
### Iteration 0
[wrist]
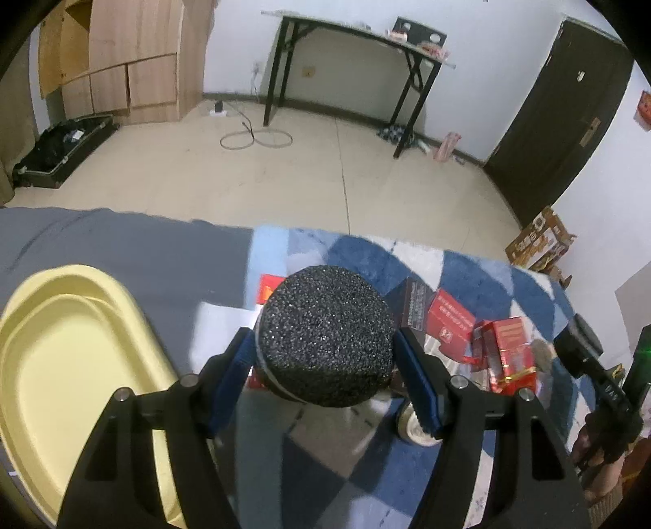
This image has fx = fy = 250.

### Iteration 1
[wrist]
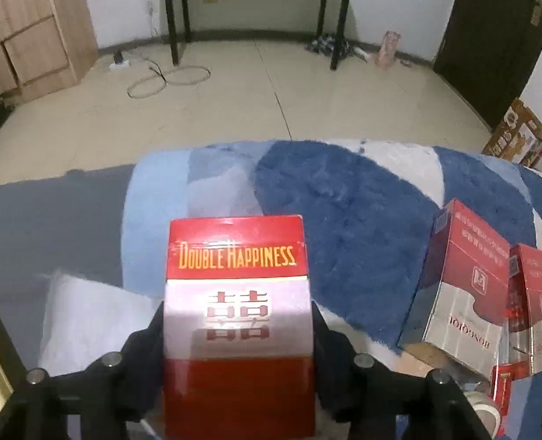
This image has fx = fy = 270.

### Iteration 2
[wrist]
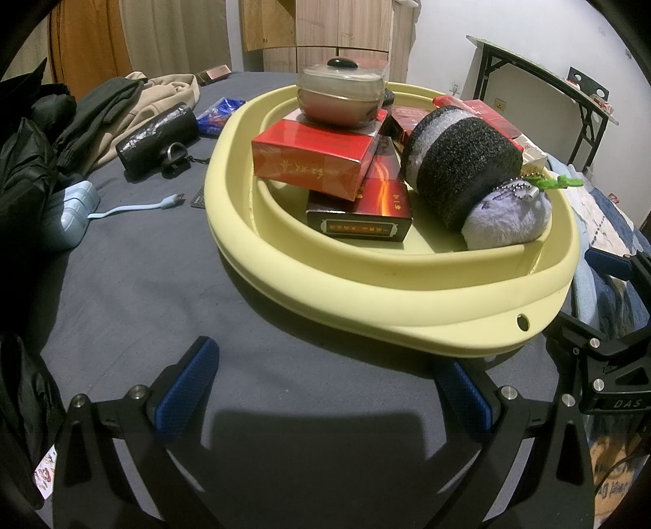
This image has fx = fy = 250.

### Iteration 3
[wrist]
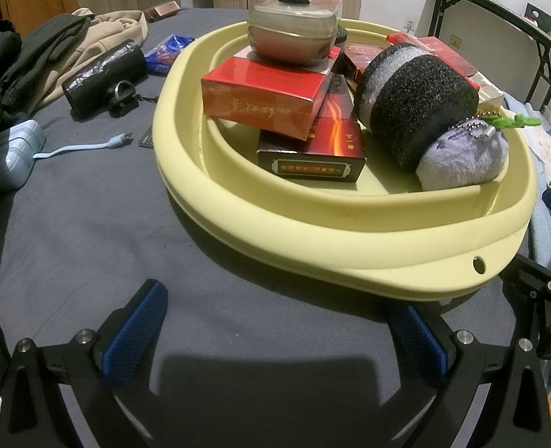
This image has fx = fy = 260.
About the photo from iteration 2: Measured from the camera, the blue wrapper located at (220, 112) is 20 centimeters away.
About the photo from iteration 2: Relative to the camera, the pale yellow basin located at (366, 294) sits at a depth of 7 centimeters.
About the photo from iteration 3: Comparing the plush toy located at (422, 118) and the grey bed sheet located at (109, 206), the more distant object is the grey bed sheet.
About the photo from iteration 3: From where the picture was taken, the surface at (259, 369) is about 9 centimeters away.
